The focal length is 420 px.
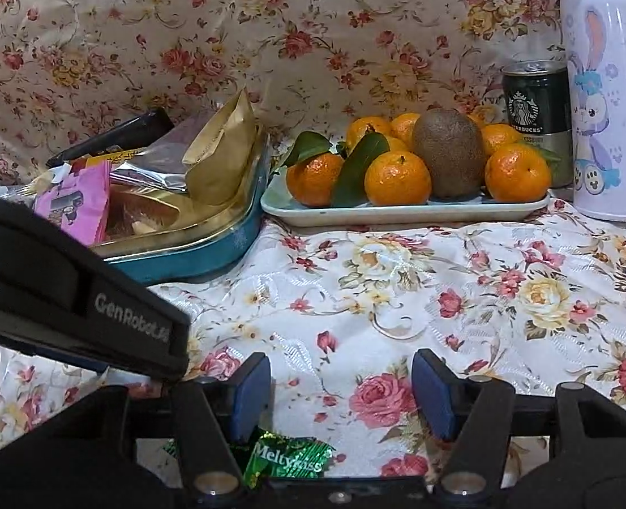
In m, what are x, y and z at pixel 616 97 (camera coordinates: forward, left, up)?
(0.192, -0.179, 0.096)

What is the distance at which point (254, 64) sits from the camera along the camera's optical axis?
0.334m

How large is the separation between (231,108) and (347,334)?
210 mm

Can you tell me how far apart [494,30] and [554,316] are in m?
0.234

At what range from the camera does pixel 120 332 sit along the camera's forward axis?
88 millimetres

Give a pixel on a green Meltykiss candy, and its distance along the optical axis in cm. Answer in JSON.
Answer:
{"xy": [288, 459], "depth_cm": 11.3}

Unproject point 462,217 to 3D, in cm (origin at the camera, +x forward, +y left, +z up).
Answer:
(23.8, -8.8, 2.2)

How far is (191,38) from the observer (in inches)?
12.44

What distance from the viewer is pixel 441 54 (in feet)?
0.990

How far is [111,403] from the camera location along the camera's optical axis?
7.8 cm

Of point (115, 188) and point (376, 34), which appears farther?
point (376, 34)

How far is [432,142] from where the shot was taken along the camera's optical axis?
0.834 ft

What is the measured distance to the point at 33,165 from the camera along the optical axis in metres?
0.403

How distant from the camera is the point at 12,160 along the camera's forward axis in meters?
0.392

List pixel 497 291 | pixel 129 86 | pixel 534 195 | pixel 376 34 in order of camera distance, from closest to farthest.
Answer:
1. pixel 497 291
2. pixel 534 195
3. pixel 376 34
4. pixel 129 86

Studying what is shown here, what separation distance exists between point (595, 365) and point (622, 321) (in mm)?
32

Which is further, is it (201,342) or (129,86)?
(129,86)

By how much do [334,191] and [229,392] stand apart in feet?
0.591
